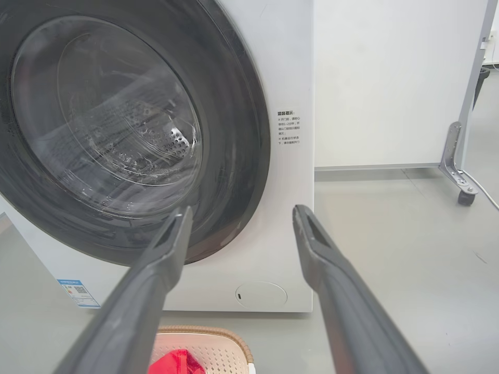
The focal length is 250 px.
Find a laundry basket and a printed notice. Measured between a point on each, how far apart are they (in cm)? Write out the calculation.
Laundry basket: at (217, 347), depth ≈ 48.0 cm
Printed notice: at (288, 118), depth ≈ 35.5 cm
Offset in the image plane ≈ 41.0 cm
Depth offset = 48.0 − 35.5 = 12.5 cm
Straight-line distance = √(offset in the image plane² + depth offset²) = √(41.0² + 12.5²) = 42.9 cm
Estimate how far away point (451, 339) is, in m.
0.517
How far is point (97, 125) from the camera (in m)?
0.428
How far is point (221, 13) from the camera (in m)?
0.270
